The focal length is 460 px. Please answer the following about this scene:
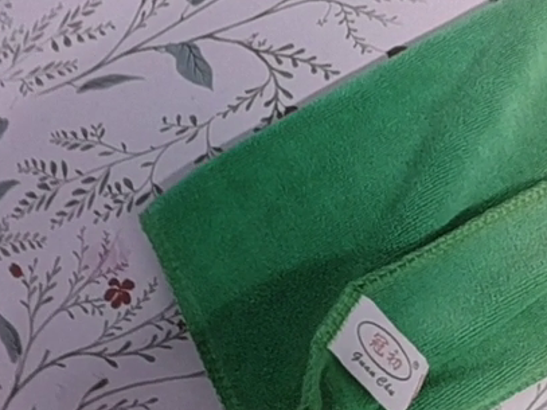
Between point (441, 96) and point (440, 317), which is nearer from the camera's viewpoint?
point (440, 317)

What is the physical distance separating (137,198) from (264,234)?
0.06 m

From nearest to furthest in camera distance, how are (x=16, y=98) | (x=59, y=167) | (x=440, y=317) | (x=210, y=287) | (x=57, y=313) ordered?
(x=440, y=317) → (x=210, y=287) → (x=57, y=313) → (x=59, y=167) → (x=16, y=98)

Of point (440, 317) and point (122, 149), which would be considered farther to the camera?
point (122, 149)

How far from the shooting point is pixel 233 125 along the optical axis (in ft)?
0.66

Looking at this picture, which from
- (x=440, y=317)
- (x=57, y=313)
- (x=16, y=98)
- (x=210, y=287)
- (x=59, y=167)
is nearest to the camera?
(x=440, y=317)

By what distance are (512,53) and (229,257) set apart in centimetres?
14.6

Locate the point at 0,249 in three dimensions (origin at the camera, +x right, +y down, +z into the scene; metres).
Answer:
(-0.142, 0.023, 0.209)

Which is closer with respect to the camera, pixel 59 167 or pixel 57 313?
pixel 57 313

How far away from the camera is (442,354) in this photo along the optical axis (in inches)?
5.85

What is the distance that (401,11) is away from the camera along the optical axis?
0.663 ft

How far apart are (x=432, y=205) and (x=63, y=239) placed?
0.16 m

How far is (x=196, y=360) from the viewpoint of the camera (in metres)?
0.17

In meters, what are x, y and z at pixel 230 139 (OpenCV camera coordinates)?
(-0.019, -0.029, 0.199)

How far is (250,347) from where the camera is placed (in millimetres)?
161

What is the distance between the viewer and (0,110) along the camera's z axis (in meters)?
0.24

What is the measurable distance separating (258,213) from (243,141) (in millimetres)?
30

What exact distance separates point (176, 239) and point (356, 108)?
8.8 centimetres

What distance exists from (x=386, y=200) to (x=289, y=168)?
0.130ft

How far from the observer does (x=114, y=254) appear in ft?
0.64

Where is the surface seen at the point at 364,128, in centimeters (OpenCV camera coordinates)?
(3.6, -3.0, 17.9)

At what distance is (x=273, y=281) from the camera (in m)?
0.17

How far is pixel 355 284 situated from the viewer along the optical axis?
14.7cm
